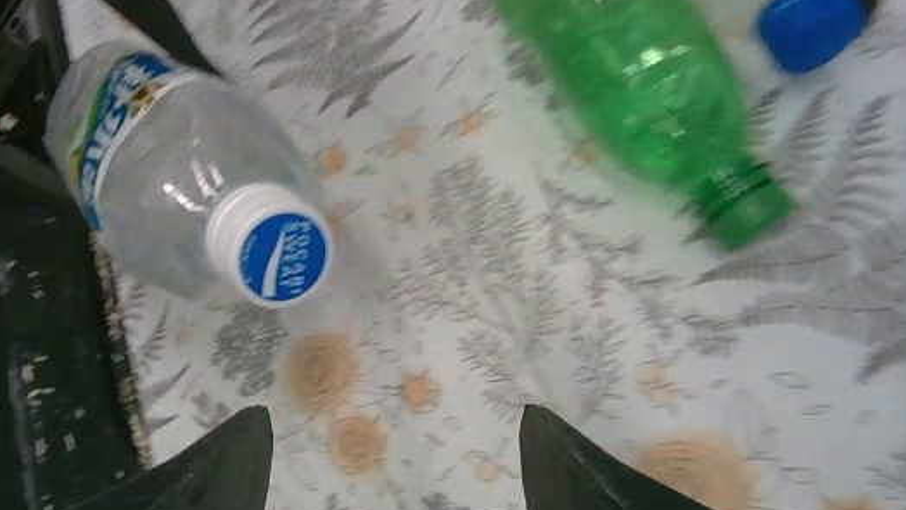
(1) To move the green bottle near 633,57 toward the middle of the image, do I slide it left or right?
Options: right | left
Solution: left
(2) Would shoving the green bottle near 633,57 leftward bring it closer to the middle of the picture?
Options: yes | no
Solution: yes
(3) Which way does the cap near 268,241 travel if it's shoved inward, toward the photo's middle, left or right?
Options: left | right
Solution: right
